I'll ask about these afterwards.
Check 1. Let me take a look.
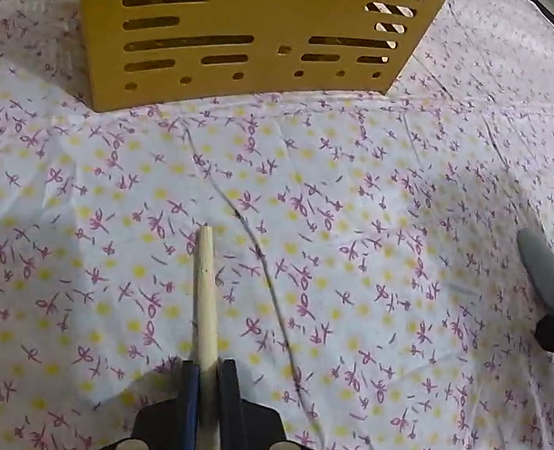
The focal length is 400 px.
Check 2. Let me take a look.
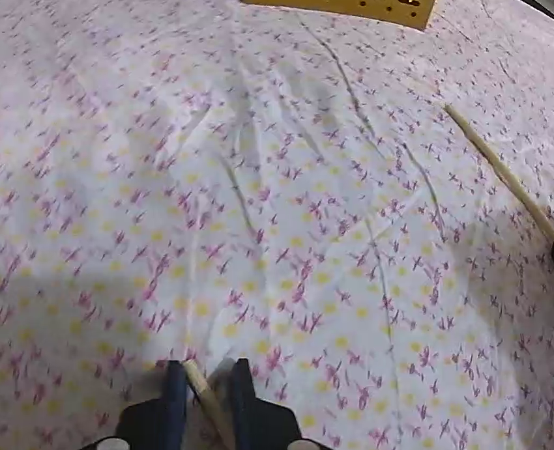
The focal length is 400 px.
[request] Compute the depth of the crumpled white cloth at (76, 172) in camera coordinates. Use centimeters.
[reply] I'd say 15.2 centimeters.
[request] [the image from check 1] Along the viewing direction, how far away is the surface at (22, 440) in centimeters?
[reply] 9.0 centimeters from the camera.
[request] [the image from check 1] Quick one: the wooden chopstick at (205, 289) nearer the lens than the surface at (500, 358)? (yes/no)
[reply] yes
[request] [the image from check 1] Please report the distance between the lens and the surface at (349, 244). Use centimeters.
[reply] It's 15.3 centimeters away.
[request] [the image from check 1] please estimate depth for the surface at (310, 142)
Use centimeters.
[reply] Around 16.9 centimeters.
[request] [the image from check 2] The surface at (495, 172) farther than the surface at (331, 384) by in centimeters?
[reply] Around 7.8 centimeters, I think.
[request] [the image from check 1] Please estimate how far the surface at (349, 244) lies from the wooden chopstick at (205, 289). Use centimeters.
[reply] The distance is about 5.9 centimeters.
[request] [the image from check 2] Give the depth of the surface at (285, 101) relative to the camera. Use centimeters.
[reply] 19.6 centimeters.
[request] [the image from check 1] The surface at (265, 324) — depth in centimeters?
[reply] 13.0 centimeters from the camera.
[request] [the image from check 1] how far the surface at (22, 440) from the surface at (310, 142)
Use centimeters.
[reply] ~15.5 centimeters
